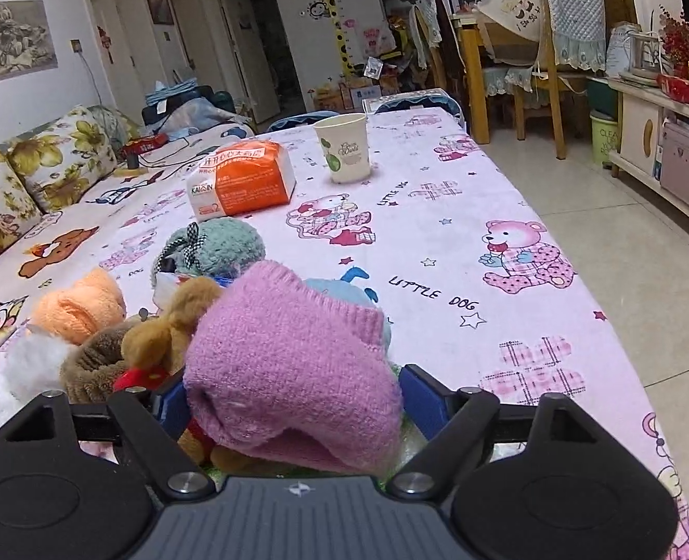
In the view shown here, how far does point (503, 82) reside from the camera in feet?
5.57

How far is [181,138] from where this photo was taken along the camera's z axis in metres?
1.53

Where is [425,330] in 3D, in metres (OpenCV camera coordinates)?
(0.051, 0.031, 0.239)

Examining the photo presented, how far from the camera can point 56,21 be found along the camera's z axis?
128.9cm

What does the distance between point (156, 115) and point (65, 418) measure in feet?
6.62

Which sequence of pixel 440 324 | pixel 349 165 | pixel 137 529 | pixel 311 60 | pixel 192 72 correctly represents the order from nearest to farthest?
1. pixel 137 529
2. pixel 440 324
3. pixel 349 165
4. pixel 192 72
5. pixel 311 60

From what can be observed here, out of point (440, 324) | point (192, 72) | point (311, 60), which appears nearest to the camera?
point (440, 324)

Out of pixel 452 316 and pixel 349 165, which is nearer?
pixel 452 316

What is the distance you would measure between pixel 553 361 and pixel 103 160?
66.56 inches

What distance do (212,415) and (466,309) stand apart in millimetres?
185

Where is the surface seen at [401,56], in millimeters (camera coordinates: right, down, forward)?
(592, -2136, 3294)

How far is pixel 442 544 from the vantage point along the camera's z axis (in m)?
0.04

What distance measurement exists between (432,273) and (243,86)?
390.4 centimetres

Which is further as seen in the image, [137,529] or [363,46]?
[363,46]

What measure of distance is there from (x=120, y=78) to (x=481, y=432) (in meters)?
2.91

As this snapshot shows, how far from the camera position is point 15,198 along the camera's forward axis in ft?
3.08

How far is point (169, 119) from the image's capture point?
160.7 centimetres

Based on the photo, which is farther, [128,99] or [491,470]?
[128,99]

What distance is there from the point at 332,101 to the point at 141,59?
1858mm

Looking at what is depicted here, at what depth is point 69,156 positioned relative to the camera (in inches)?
45.92

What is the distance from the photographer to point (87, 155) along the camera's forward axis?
4.107 ft

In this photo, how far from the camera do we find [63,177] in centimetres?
113.2

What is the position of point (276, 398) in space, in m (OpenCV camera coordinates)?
(-0.019, 0.034, 0.107)
